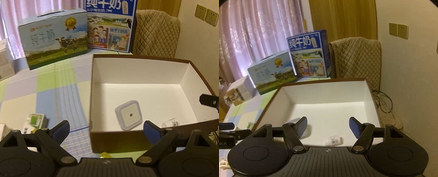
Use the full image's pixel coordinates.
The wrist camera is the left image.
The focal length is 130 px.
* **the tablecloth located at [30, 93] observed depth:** 15.9 inches
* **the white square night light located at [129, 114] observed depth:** 12.9 inches
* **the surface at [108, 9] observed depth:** 19.1 inches
